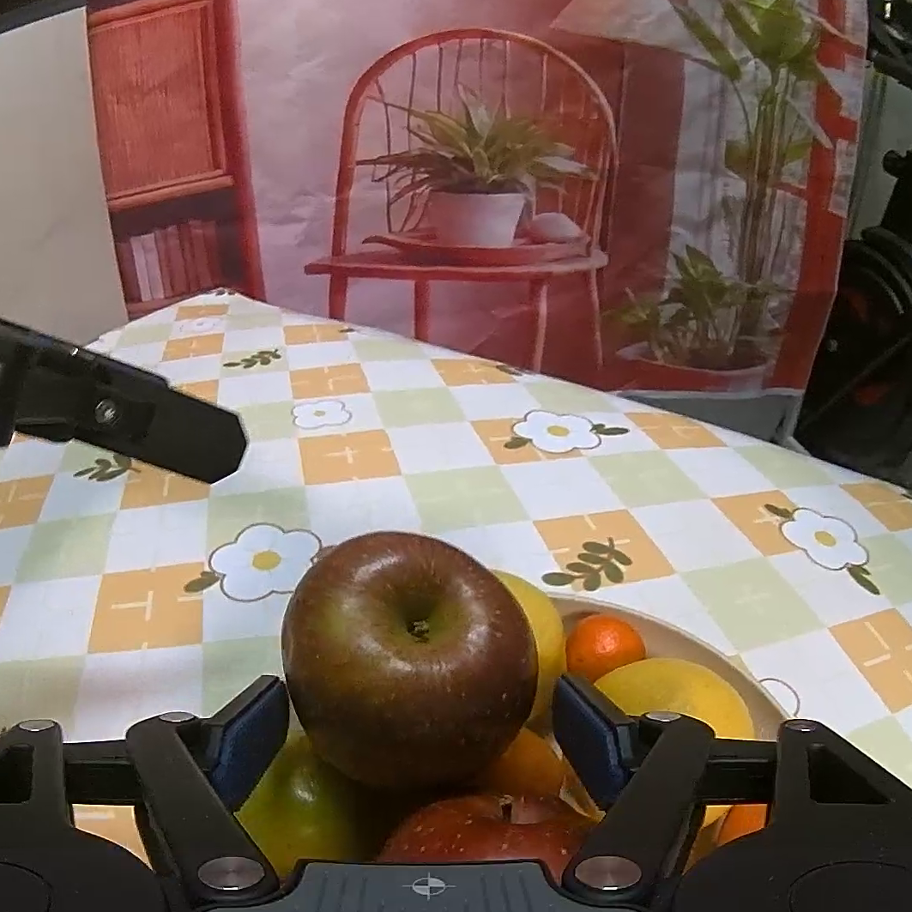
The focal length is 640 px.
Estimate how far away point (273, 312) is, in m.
0.604
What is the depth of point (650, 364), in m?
1.052
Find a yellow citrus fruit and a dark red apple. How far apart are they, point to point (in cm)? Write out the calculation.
Yellow citrus fruit: at (648, 685), depth ≈ 17.0 cm
Dark red apple: at (409, 654), depth ≈ 12.3 cm
Gap across the image ≈ 6.9 cm
Depth gap = 17.0 - 12.3 = 4.7 cm
Straight-line distance = √(gap across the image² + depth gap²) = √(6.9² + 4.7²) = 8.3 cm
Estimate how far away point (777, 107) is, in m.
0.763
